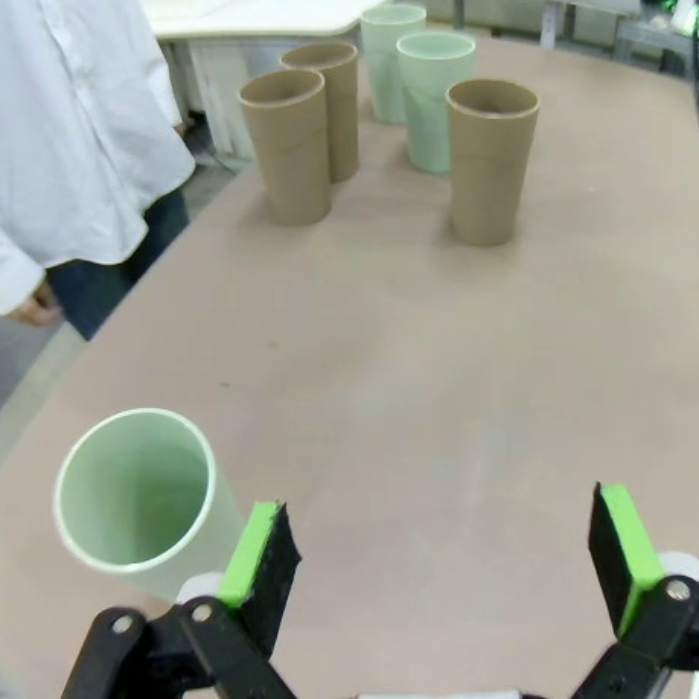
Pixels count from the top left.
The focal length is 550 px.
how wide would u say the tan cup seen at (483, 165) is
Give it in cm.

Something like 7.0 centimeters.

Quick one: depth of the mint cup seen at (436, 60), in cm?

Somewhere near 53.2 centimeters.

